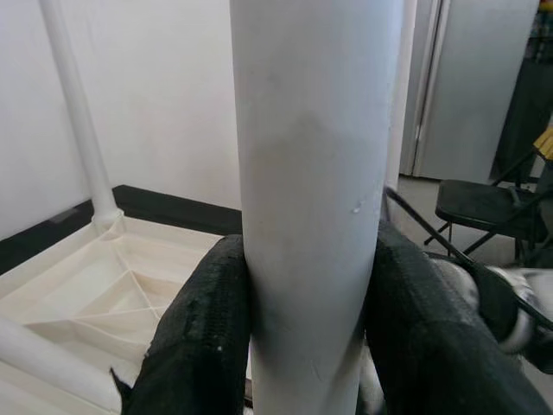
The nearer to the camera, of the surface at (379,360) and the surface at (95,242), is the surface at (379,360).
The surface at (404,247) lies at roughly 76 millimeters from the camera.
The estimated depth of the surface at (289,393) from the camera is 84 millimeters.
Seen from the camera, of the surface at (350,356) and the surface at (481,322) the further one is the surface at (350,356).
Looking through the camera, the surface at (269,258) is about 71 millimeters away.
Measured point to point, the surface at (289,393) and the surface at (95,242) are 588 millimeters apart.
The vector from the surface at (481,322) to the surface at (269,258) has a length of 39 millimeters.
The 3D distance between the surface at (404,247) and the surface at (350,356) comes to 28 millimeters.
